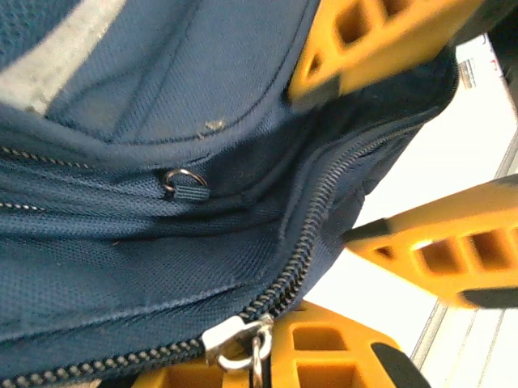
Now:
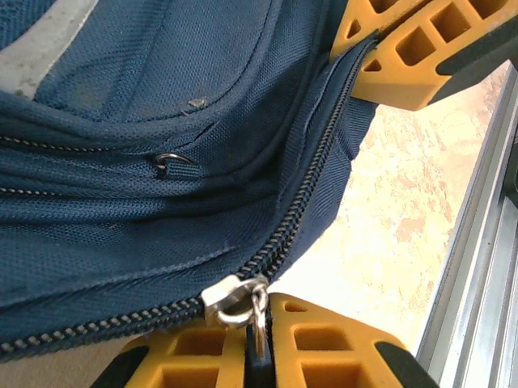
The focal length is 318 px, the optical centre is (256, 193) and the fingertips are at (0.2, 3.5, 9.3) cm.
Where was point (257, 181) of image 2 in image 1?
[265, 202]
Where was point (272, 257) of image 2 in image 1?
[280, 297]
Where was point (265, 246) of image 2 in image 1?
[272, 286]
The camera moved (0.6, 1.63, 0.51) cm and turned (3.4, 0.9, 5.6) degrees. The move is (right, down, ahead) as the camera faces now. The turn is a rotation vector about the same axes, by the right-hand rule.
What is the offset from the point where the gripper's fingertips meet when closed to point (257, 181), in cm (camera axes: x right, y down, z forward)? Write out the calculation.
Match in image 1: (265, 202)
Lens distortion: small
Corrected for the turn = (265, 202) rotated by (-3.4, -0.9, -5.6) degrees = (262, 220)
Parallax in y = 220 − 181 = 39 px
Pixels from centre = 220 − 193 = 27 px
Depth = (focal length × move down − pixels from centre × move ahead) / parallax = (318 × 1.63 − 27 × 0.51) / 39 = (518.34 − 13.77) / 39 = 504.57 / 39 = 12.9 cm
Right of the camera = (x − centre x) × depth / focal length = (257 − 256) × 12.9 / 318 = 0.0 cm
Down from the camera = (y − centre y) × depth / focal length = (181 − 193) × 12.9 / 318 = -0.5 cm
From the fingertips = (right, down, depth) − fingertips = (0.0, -0.5, 12.9) − (0.2, 3.5, 9.3) = (-0.2, -4.0, 3.6) cm
Between the fingers? no
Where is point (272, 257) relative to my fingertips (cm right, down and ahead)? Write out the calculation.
Match in image 1: (280, 297)
Lens distortion: small
Corrected for the turn = (280, 297) rotated by (-3.4, -0.9, -5.6) degrees = (287, 315)
Parallax in y = 315 − 257 = 58 px
Pixels from centre = 315 − 193 = 122 px
Depth = (focal length × move down − pixels from centre × move ahead) / parallax = (318 × 1.63 − 122 × 0.51) / 58 = (518.34 − 62.22) / 58 = 456.12 / 58 = 7.9 cm
Right of the camera = (x − centre x) × depth / focal length = (272 − 256) × 7.9 / 318 = 0.4 cm
Down from the camera = (y − centre y) × depth / focal length = (257 − 193) × 7.9 / 318 = 1.6 cm
From the fingertips = (right, down, depth) − fingertips = (0.4, 1.6, 7.9) − (0.2, 3.5, 9.3) = (0.2, -1.9, -1.4) cm
Between the fingers? no
